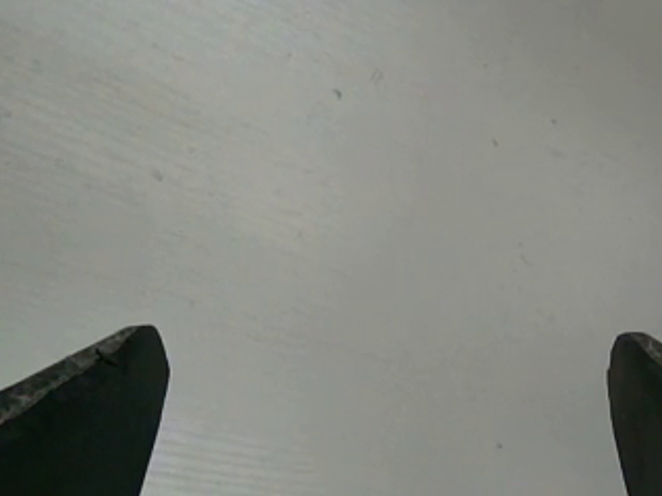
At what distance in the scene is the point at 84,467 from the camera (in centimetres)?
11.9

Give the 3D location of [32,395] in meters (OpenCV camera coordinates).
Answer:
(-0.039, 0.020, 0.111)

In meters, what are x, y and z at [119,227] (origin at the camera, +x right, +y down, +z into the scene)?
(-0.072, -0.007, 0.288)

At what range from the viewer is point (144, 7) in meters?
0.289

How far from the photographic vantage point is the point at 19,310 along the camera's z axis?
27.5 centimetres

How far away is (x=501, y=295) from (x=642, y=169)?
4.43 inches

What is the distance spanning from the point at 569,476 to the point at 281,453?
0.522ft

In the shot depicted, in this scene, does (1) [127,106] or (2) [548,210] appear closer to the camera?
(1) [127,106]

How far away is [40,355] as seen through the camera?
278mm

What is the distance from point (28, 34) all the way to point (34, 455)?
0.202 m

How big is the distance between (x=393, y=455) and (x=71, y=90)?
0.191 metres

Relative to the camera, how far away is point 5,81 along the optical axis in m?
0.270

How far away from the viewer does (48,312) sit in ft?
0.914

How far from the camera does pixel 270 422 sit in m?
0.317

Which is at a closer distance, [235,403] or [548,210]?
[235,403]

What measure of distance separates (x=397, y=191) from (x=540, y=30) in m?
0.110

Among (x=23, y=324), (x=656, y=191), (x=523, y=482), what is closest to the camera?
(x=23, y=324)

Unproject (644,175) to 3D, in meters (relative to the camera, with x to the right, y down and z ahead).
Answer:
(0.163, -0.038, 0.410)

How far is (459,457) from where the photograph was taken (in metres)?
0.360

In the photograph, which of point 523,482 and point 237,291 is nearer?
point 237,291

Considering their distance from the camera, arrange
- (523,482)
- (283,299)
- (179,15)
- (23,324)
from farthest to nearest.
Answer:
(523,482) → (283,299) → (179,15) → (23,324)

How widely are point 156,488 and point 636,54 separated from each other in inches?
12.02

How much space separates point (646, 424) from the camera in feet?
0.397
